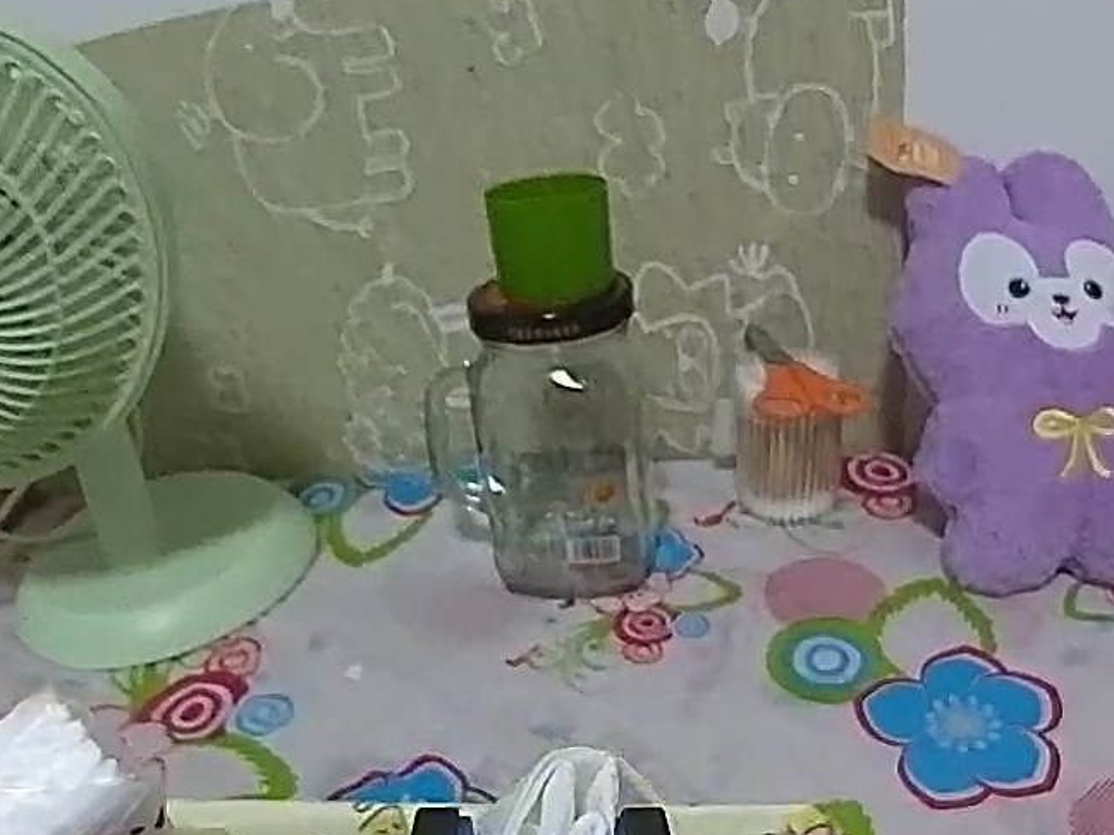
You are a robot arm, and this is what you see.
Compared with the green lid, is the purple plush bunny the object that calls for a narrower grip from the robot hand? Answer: no
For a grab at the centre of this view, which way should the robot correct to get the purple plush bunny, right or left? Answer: right
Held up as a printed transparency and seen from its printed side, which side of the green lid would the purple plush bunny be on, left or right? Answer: right
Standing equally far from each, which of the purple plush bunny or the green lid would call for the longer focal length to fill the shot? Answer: the green lid
